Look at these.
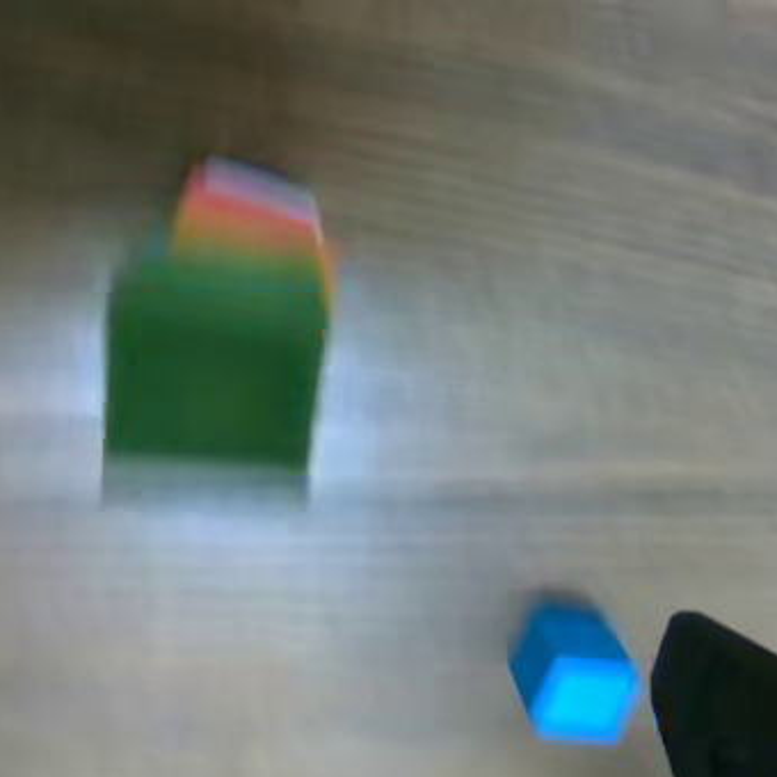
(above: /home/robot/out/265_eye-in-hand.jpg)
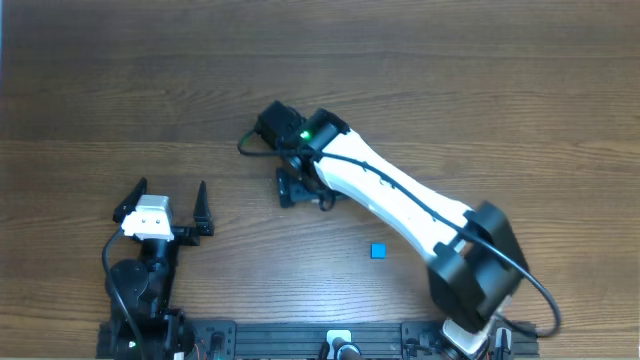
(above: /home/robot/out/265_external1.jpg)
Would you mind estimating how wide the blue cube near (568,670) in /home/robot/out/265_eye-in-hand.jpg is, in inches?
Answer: 1.4
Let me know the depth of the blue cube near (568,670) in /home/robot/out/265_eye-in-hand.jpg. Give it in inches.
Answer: 8.6
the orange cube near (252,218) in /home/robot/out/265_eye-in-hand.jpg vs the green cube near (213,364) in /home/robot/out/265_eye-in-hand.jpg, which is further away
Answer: orange cube
